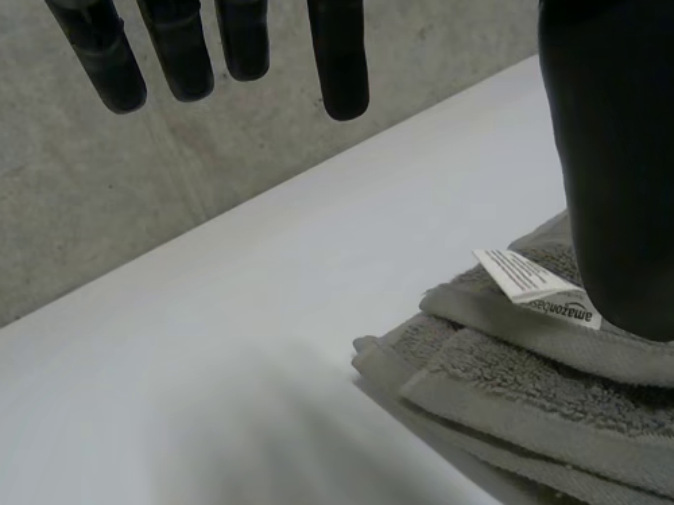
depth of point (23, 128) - 0.55 m
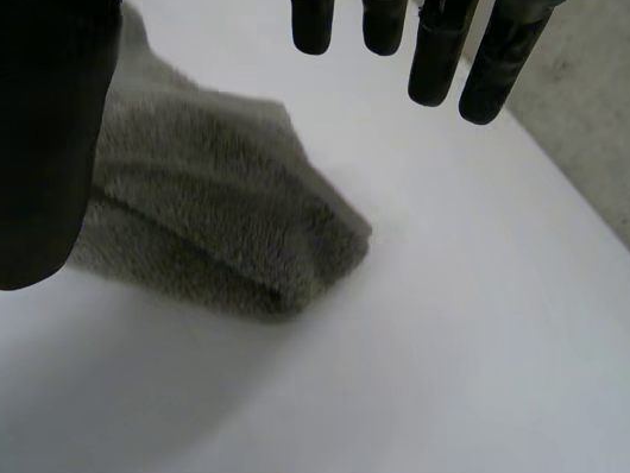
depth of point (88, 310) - 0.27 m
